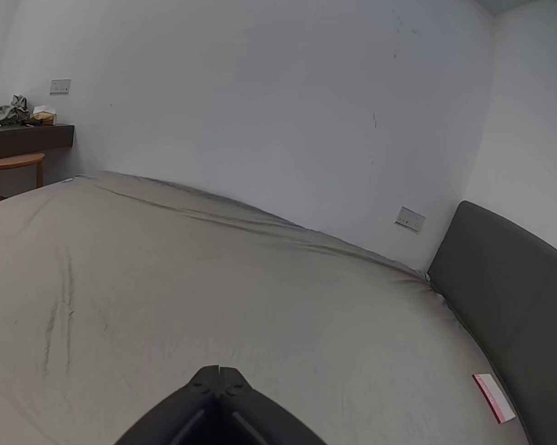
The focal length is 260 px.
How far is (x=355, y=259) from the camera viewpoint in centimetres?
120.7

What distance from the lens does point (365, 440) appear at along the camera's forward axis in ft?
1.08

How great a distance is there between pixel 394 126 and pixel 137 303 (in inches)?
53.75

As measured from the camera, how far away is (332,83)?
1.18 metres

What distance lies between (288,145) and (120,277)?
1.00 meters

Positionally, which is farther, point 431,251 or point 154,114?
point 431,251

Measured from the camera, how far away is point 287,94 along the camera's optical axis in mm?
1194

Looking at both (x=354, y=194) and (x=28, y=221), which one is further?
(x=354, y=194)

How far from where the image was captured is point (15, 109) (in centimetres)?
90.3

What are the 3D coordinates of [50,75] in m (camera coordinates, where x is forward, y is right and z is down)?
(1.055, -1.345, -1.041)

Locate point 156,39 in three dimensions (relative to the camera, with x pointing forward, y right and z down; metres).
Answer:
(1.071, -0.562, -1.006)

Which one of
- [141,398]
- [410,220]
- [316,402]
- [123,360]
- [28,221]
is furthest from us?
[410,220]

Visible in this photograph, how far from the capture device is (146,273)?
0.55 meters

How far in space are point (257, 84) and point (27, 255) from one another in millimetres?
1181

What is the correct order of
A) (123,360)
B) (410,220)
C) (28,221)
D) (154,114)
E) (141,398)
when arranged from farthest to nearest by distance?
(410,220), (154,114), (28,221), (123,360), (141,398)

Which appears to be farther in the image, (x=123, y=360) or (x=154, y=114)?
(x=154, y=114)

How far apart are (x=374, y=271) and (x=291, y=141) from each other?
0.72m

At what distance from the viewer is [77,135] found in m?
1.19

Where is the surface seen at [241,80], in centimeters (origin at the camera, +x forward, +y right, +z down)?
(116.6, -14.4, -70.1)

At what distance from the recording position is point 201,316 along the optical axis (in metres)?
0.49

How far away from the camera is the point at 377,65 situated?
45.25 inches

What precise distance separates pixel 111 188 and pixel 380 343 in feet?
3.95

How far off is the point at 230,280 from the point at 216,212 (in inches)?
20.62
